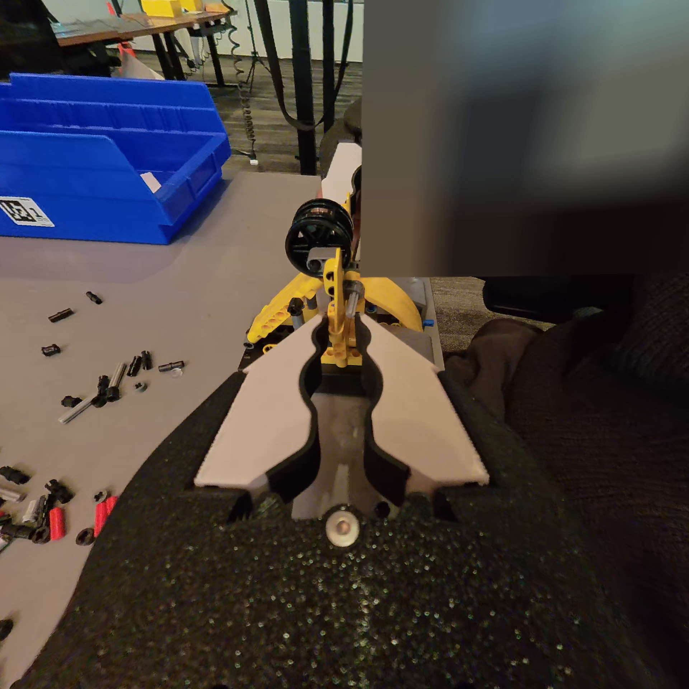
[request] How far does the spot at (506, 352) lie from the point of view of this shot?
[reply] Estimated at 318 millimetres.
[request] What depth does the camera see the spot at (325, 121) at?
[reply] It's 2050 millimetres away.
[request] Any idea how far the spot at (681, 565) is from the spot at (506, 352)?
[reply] Approximately 209 millimetres.
